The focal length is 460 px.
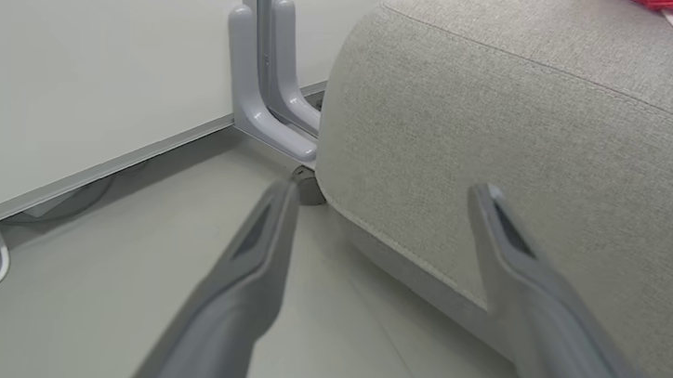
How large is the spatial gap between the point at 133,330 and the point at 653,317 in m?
0.495

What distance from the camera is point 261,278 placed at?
8.3cm

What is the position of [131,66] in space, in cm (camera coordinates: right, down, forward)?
(-24.5, -14.9, 57.2)

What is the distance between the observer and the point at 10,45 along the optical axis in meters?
0.469

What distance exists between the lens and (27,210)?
62.2 cm

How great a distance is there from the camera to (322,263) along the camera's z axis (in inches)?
23.89

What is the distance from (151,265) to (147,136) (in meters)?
0.174

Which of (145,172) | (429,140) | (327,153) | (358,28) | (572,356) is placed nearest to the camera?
(572,356)

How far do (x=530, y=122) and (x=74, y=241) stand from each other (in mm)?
565

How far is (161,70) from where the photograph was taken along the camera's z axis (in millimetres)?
604

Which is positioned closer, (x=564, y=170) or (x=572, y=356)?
(x=572, y=356)

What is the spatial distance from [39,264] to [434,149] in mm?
494

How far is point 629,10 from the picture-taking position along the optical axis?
1.140 ft

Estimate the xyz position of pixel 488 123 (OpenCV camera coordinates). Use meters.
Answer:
(0.117, -0.050, 0.333)

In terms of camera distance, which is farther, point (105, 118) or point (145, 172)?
point (145, 172)

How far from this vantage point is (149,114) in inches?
24.63

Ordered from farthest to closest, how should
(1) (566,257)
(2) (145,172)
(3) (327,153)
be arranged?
(2) (145,172)
(3) (327,153)
(1) (566,257)

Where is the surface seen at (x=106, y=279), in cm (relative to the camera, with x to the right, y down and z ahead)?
(-26.6, 10.5, 57.1)

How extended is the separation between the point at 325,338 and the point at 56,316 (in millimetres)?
290

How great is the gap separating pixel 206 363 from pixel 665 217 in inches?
11.86

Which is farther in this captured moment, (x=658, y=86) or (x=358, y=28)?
(x=358, y=28)

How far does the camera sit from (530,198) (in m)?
0.326

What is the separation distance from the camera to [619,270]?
298 millimetres
